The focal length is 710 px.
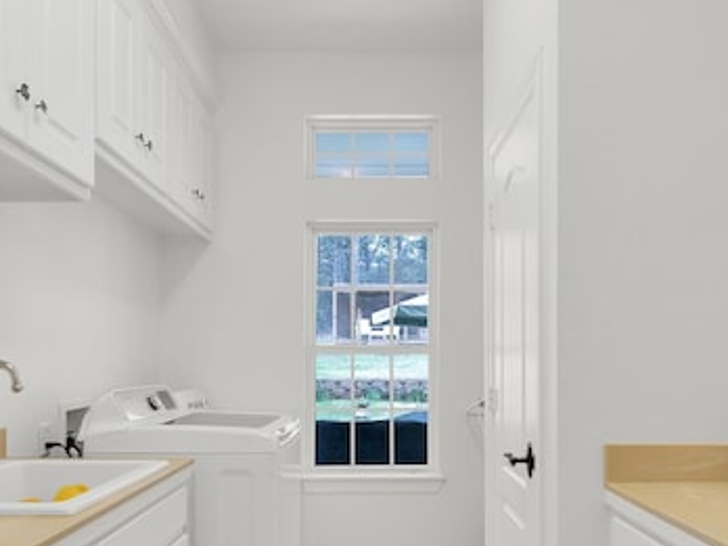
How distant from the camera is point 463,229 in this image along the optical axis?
162 inches

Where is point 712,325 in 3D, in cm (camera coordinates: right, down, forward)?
(91, 14, 184)

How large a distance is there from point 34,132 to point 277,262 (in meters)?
2.35

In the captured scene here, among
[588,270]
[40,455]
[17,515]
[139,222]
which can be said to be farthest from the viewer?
[139,222]

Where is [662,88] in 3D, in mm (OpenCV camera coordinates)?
(774, -472, 1888)

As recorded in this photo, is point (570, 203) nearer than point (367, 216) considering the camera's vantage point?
Yes

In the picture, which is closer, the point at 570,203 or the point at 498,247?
the point at 570,203

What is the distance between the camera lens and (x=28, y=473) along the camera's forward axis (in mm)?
2114

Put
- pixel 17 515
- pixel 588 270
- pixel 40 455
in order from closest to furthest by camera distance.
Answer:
pixel 17 515 → pixel 588 270 → pixel 40 455

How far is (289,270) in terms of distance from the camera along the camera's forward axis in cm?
410

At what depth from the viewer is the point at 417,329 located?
13.7 feet

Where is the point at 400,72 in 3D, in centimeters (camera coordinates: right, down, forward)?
(21, -114, 422)

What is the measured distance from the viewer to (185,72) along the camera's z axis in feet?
11.3

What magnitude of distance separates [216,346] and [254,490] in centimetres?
174

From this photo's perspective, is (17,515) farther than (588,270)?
No

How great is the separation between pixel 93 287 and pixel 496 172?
173 centimetres

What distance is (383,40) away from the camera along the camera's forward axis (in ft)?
13.3

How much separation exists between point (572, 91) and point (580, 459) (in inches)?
37.3

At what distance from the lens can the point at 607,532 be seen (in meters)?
1.76

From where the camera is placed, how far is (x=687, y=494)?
161 centimetres

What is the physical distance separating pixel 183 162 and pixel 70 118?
1.39 meters

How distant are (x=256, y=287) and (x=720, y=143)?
8.91ft

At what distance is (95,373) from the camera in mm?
3053
